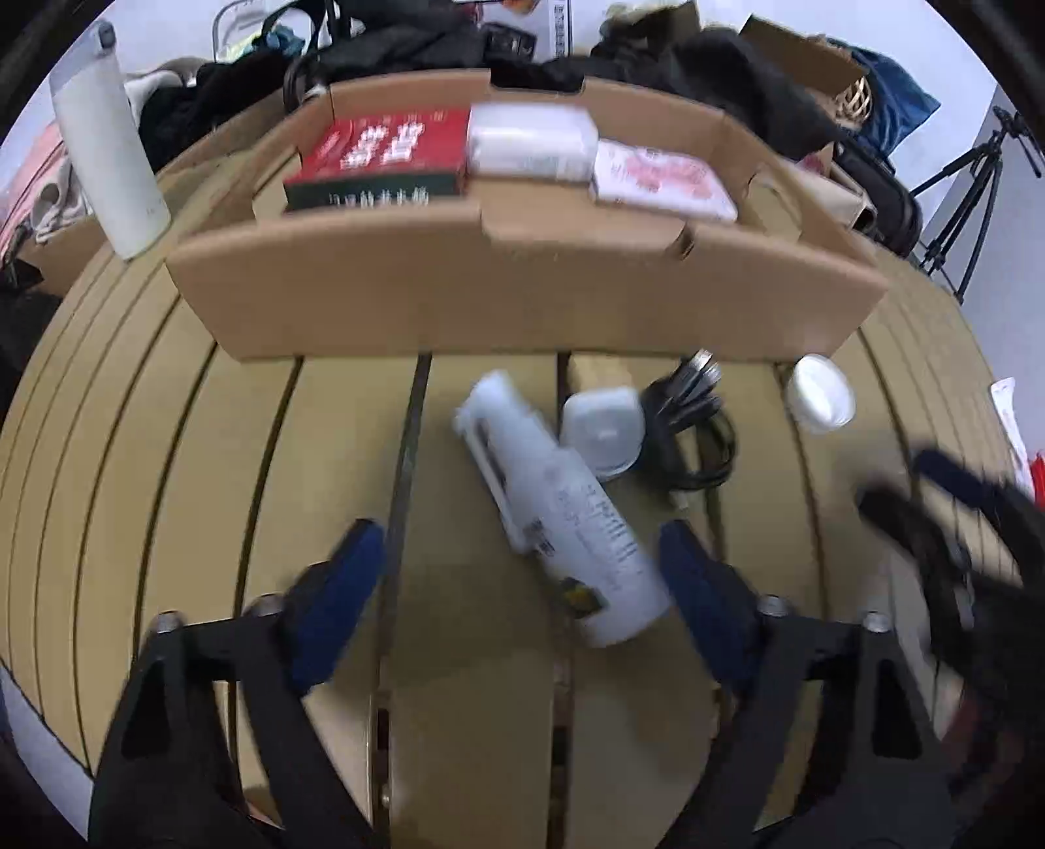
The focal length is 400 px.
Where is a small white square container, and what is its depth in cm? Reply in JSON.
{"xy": [603, 430], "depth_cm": 12.8}
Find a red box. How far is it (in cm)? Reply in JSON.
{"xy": [386, 156], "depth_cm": 18.7}
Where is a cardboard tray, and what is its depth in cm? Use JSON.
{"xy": [522, 294], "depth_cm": 13.5}
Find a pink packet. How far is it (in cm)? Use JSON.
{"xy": [660, 179], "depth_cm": 22.5}
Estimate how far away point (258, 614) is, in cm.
6.4
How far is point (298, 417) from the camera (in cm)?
14.4
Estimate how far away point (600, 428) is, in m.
0.128
